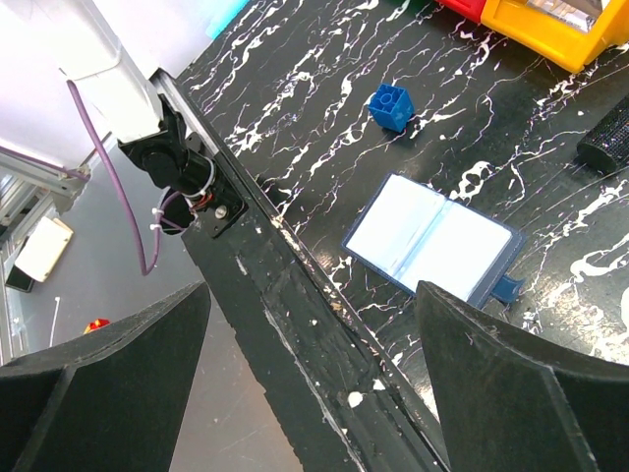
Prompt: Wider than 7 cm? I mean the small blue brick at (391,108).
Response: No.

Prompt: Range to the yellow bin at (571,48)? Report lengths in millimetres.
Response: It's 341 mm away.

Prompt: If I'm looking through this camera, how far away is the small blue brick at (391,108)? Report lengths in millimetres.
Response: Estimated at 419 mm.

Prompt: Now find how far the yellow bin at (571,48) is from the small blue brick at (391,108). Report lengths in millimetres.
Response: About 168 mm.

